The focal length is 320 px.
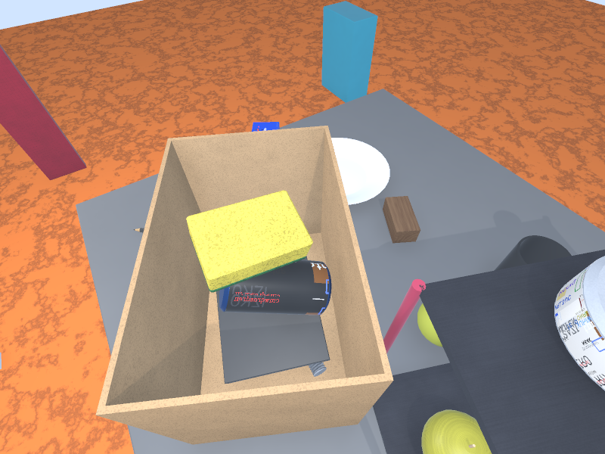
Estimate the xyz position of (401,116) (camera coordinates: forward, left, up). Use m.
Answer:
(0.796, -0.245, 0.275)

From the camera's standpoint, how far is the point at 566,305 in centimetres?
18.4

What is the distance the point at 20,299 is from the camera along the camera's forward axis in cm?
136.1

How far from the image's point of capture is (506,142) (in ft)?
6.345

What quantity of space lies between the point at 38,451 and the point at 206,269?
1253 mm

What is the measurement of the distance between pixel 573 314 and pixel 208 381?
401mm

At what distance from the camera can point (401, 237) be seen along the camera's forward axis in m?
0.546

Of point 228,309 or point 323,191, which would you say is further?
point 323,191

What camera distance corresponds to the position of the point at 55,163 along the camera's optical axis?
1769 mm

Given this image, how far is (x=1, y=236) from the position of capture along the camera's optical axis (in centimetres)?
157.5

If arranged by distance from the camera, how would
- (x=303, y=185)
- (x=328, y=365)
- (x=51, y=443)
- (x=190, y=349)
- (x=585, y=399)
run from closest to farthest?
(x=585, y=399), (x=190, y=349), (x=328, y=365), (x=303, y=185), (x=51, y=443)

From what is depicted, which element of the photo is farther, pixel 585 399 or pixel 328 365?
pixel 328 365

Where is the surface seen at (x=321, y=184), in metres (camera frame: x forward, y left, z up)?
(0.479, -0.028, 0.064)

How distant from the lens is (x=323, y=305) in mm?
371

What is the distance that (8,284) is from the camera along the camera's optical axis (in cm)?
140.6

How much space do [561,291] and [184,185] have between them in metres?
0.404

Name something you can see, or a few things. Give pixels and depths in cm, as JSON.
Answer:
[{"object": "can", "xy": [282, 291], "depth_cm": 35.2}, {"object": "sponge", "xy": [248, 239], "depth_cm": 31.7}, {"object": "block", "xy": [401, 219], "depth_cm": 54.8}]

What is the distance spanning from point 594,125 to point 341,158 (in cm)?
225.5
